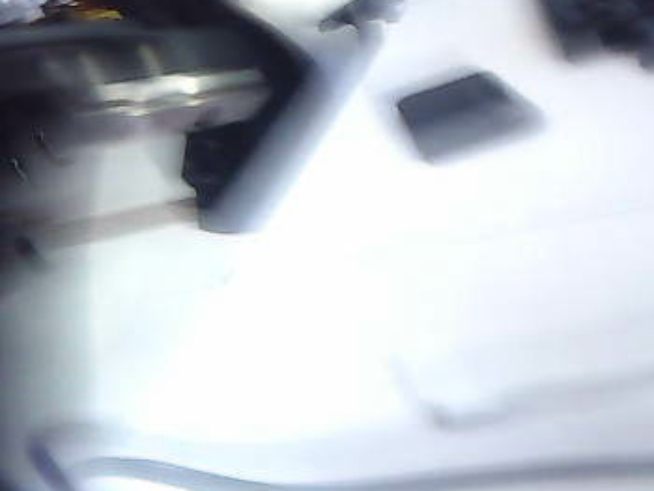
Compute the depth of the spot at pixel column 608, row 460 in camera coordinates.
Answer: 22.9 cm
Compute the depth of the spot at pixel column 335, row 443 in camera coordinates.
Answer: 27.8 cm
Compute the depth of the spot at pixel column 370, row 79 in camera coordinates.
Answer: 65.9 cm
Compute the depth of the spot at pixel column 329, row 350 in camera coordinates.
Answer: 33.2 cm
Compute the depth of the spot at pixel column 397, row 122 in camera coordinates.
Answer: 55.2 cm
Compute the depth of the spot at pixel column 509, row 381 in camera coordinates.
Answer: 27.6 cm
